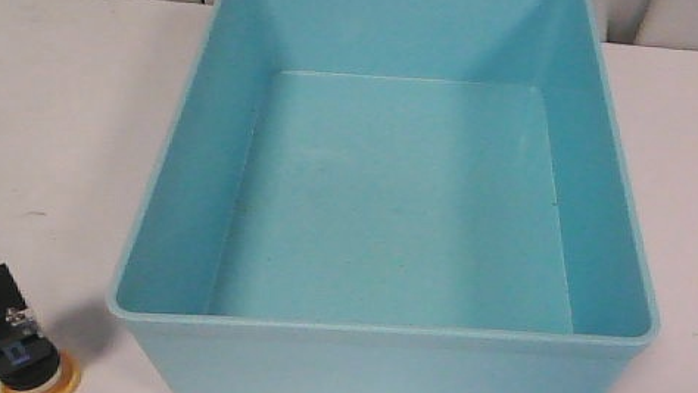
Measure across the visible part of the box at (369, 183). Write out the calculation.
True size ≈ 23.6 cm
Edges: (155, 174), (628, 195)
Size in the image = √((628 − 155)² + (195 − 174)²) = 473 px
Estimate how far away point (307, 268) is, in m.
0.450
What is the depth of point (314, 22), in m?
0.529
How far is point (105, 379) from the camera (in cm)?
39.7
